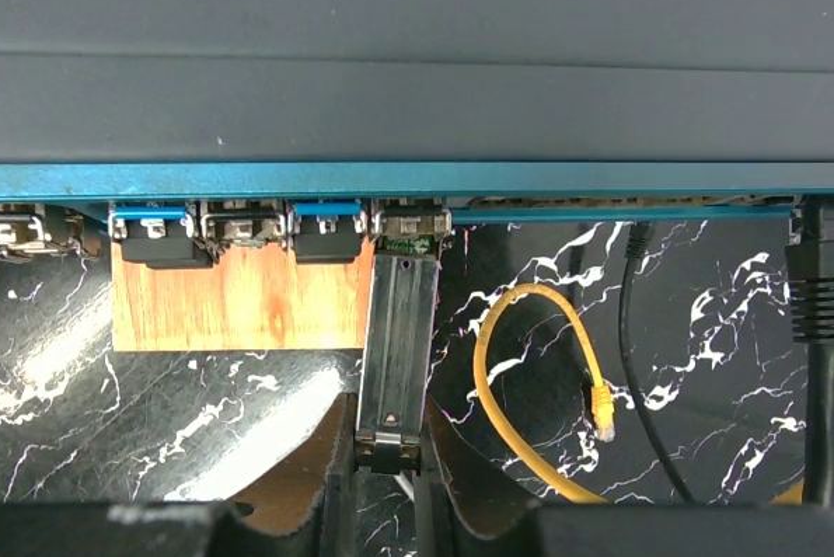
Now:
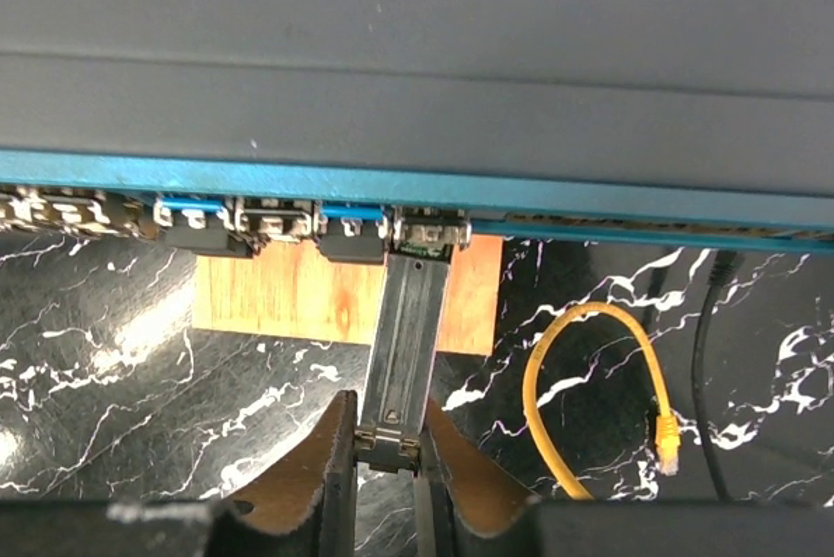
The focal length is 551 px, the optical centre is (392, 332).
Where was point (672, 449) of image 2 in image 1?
[607, 417]
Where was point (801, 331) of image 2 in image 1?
[707, 293]
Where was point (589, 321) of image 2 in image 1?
[519, 304]
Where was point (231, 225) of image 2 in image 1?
[197, 231]
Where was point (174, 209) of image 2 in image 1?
[128, 219]
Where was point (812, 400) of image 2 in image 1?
[722, 355]
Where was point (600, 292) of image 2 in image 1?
[527, 274]
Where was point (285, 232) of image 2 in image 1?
[253, 235]
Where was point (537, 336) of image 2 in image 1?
[472, 322]
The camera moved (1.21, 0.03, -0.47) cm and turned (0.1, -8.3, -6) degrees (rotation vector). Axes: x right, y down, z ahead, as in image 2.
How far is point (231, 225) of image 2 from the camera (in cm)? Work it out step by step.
Match in image 1: (197, 231)
Lens distortion: small
Corrected for the turn = (197, 231) rotated by (-0.1, 8.3, 6) degrees = (294, 221)
Parallax in x = 294 - 231 = 63 px
Pixels from centre = 294 - 392 = -98 px
Depth = (focal length * move right - pixels from centre * move ahead) / parallax = (551 * 1.21 - (-98) * (-0.47)) / 63 = (666.71 - 46.06) / 63 = 620.65 / 63 = 9.9 cm
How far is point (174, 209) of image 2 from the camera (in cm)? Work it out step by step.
Match in image 1: (128, 219)
Lens distortion: small
Corrected for the turn = (128, 219) rotated by (-0.1, 8.3, 6) degrees = (232, 205)
Parallax in x = 232 - 174 = 58 px
Pixels from centre = 232 - 392 = -160 px
Depth = (focal length * move right - pixels from centre * move ahead) / parallax = (551 * 1.21 - (-160) * (-0.47)) / 58 = (666.71 - 75.2) / 58 = 591.51 / 58 = 10.2 cm
